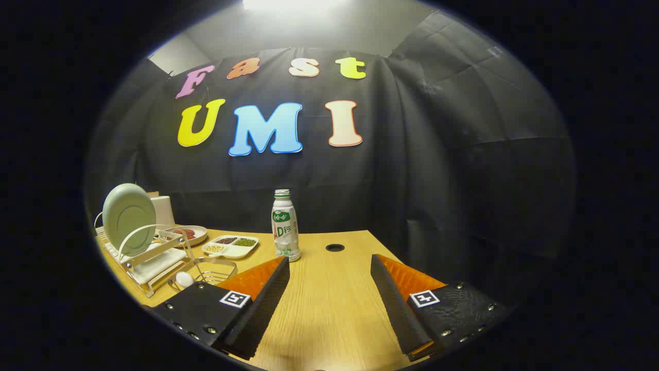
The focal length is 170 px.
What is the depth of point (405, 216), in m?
0.727
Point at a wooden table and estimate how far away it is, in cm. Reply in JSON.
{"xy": [330, 303], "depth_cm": 19.5}
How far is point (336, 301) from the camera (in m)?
0.202
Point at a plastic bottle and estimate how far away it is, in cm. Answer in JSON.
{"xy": [285, 224], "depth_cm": 36.0}
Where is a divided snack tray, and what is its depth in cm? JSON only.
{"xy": [230, 246], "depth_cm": 36.9}
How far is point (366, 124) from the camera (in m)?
0.778
